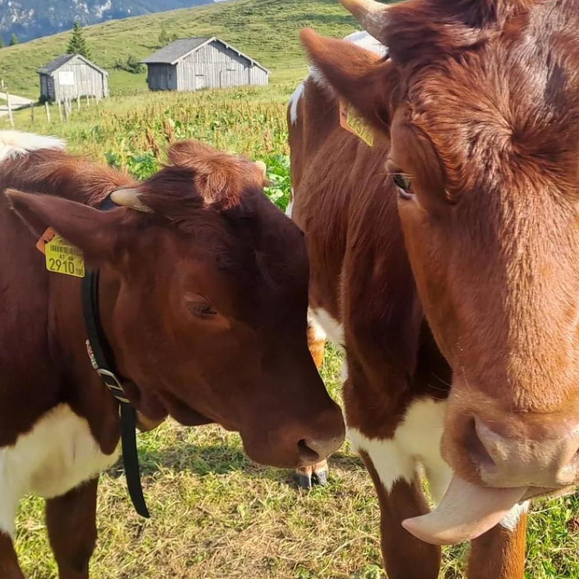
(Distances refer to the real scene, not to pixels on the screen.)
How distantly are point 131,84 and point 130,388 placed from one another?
74.2 meters

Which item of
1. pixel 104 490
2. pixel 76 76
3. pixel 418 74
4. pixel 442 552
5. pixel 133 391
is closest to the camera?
pixel 418 74

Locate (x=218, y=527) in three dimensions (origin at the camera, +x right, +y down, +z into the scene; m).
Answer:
(-0.42, 1.43, 3.91)

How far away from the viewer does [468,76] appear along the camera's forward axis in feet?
5.28

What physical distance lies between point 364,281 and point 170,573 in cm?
214

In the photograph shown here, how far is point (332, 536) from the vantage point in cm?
377

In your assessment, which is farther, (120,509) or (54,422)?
(120,509)

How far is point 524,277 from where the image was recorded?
143 centimetres

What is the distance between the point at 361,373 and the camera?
2.70 meters

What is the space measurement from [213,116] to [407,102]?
1593 cm

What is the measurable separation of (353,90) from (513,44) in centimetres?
59

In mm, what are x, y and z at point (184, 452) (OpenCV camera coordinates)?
(-738, 1146, 4589)

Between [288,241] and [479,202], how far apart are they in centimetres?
85

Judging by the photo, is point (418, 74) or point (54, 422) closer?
point (418, 74)

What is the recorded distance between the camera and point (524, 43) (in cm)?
161

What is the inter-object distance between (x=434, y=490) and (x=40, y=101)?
65.4m

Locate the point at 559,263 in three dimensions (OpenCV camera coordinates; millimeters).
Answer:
(647, -60, 1453)

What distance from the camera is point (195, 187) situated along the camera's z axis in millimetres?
2211

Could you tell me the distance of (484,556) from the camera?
2588 mm

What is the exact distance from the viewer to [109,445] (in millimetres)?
2799

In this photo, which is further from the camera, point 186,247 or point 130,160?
point 130,160

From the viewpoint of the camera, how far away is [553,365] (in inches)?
54.3

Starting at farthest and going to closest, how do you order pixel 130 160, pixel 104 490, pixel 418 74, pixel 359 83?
pixel 130 160 > pixel 104 490 > pixel 359 83 > pixel 418 74
